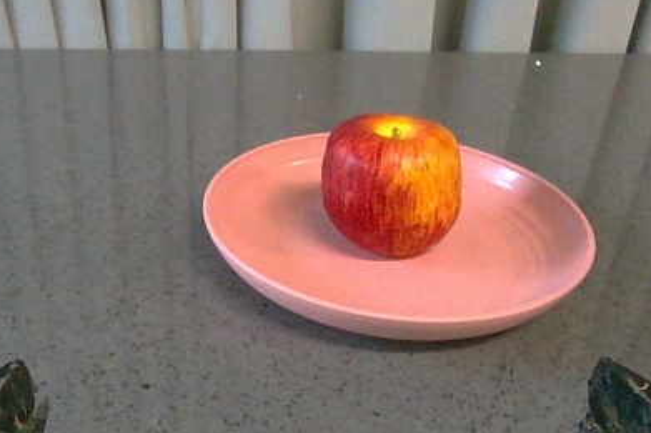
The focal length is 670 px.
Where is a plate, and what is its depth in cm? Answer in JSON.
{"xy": [506, 270], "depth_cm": 33.1}
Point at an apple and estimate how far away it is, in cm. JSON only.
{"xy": [393, 182], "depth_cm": 30.4}
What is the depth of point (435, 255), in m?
0.345
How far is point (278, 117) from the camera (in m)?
0.543
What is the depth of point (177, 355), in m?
0.281
